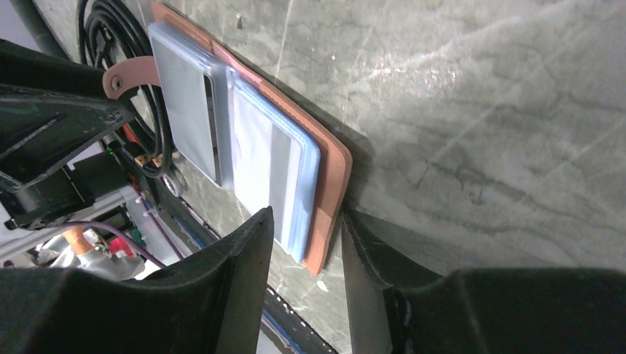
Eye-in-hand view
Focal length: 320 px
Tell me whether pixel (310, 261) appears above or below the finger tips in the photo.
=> below
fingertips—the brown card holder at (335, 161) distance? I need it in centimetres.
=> 3.3cm
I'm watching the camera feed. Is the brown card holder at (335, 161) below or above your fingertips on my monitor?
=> above
